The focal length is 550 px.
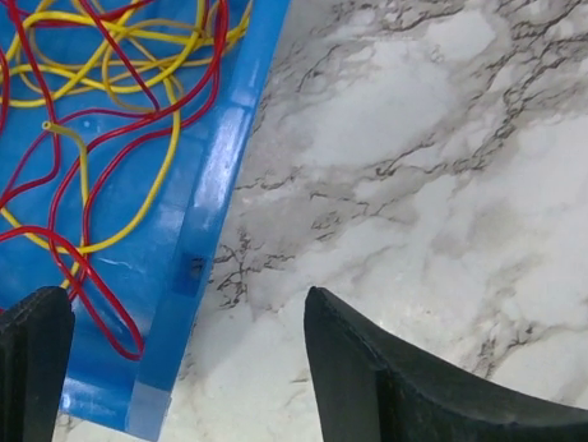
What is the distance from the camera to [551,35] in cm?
28.6

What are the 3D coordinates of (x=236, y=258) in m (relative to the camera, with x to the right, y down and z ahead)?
(-0.028, 0.018, 0.260)

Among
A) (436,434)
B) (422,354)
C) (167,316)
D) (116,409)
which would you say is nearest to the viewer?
(436,434)

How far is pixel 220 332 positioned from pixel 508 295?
13.7cm

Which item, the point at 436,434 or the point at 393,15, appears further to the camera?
the point at 393,15

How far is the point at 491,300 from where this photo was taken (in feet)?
0.907

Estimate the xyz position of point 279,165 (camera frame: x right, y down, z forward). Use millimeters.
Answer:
(-8, -26, 265)

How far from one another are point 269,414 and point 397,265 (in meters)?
0.092

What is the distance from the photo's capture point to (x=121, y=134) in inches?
9.82

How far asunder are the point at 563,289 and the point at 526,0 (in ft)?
0.454

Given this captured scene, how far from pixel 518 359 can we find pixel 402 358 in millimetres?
203

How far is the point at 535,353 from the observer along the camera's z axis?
27.8cm

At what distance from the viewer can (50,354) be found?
0.398ft

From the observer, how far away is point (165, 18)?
255 millimetres

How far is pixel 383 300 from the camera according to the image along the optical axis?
26.9 cm

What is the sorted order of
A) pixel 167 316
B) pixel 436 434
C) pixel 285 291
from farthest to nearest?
1. pixel 285 291
2. pixel 167 316
3. pixel 436 434

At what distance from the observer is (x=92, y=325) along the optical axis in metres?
0.245

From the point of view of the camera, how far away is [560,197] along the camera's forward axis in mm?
283

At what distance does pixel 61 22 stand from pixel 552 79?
0.230 metres

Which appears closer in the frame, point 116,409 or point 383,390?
point 383,390

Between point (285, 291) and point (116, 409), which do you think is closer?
point (116, 409)

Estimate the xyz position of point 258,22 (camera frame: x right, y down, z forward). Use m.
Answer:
(-0.011, -0.055, 0.155)

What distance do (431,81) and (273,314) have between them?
13.4 centimetres
